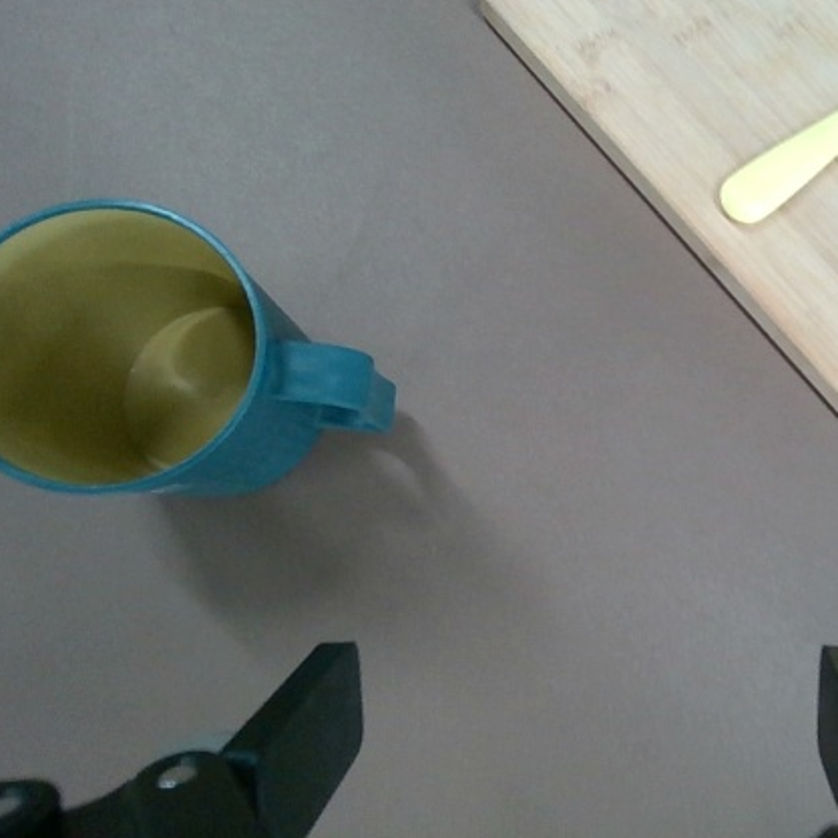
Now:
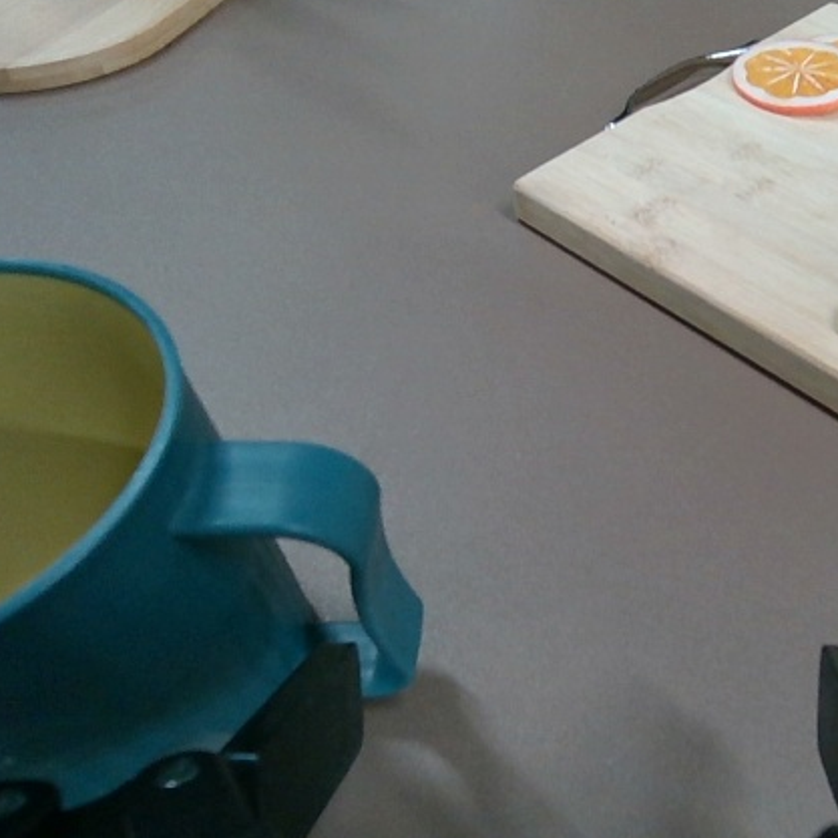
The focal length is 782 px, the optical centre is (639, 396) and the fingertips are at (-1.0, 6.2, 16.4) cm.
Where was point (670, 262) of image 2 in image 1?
[601, 108]
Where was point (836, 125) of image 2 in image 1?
out of view
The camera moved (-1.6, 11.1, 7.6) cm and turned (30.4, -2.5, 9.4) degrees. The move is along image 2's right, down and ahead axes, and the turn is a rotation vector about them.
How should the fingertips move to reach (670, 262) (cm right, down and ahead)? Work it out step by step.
Same point in image 1: (601, 108)
Lens distortion: small
With the camera's turn undone = (601, 108) rotated by (-30.4, 2.5, -9.4) degrees = (626, 542)
Disparity in y = 542 - 262 = 280 px
Pixels from centre = 542 - 396 = 146 px
Depth = (focal length · move down - pixels from centre · move ahead) / disparity = (782 · 11.1 - 146 · 7.6) / 280 = (8680.2 - 1109.6) / 280 = 7570.6 / 280 = 27.0 cm
Right of the camera = (x - centre x) · depth / focal length = (670 - 639) · 27.0 / 782 = 1.1 cm
Down from the camera = (y - centre y) · depth / focal length = (262 - 396) · 27.0 / 782 = -4.6 cm
From the fingertips = (right, down, depth) - fingertips = (1.1, -4.6, 27.0) - (-1.0, 6.2, 16.4) = (2.1, -10.8, 10.6) cm
Would the fingertips close on that exact spot? no
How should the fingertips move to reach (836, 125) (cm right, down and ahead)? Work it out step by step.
Same point in image 1: out of view, so can't triangulate
Depth by eye ≈ 33.6 cm
Right of the camera = (x - centre x) · depth / focal length = (836 - 639) · 33.6 / 782 = 8.5 cm
Down from the camera = (y - centre y) · depth / focal length = (125 - 396) · 33.6 / 782 = -11.6 cm
From the fingertips = (right, down, depth) - fingertips = (8.5, -11.6, 33.6) - (-1.0, 6.2, 16.4) = (9.5, -17.8, 17.2) cm
Would the fingertips close on that exact spot? no
